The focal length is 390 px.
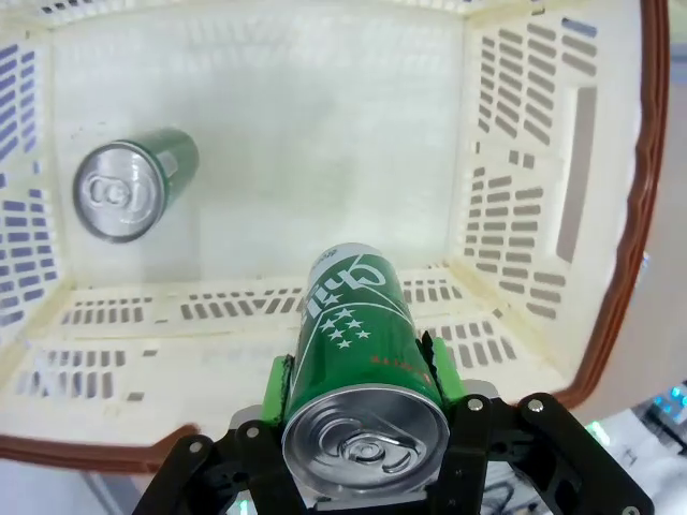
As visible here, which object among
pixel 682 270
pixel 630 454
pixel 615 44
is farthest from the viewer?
pixel 630 454

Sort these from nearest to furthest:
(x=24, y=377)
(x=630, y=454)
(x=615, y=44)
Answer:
1. (x=615, y=44)
2. (x=24, y=377)
3. (x=630, y=454)

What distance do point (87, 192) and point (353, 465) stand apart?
17.3 centimetres

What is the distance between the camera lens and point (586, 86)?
17.5 cm

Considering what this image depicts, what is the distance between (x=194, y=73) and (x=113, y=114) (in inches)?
3.00

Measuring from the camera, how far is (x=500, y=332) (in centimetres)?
26.3

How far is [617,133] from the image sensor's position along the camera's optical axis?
15.8 cm

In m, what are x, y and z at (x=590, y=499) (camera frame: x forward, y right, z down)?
(0.065, 0.057, 0.054)

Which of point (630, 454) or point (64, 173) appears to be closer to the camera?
point (64, 173)

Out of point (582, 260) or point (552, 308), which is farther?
point (552, 308)

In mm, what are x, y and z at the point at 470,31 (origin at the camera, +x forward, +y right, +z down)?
(285, 109, -201)

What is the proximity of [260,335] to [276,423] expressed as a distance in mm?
152

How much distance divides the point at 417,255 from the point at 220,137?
206 millimetres

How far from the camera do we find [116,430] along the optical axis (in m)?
0.160

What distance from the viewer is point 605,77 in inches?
6.20

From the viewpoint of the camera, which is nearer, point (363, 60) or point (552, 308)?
point (552, 308)

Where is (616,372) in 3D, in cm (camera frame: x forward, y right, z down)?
(53.7, 46.7, 18.8)

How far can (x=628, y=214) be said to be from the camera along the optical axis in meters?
0.159

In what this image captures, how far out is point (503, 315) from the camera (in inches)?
11.04

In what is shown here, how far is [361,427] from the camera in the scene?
107 mm

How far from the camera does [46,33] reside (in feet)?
0.685

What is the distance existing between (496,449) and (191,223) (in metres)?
0.288

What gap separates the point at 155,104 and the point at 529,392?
1.096 feet
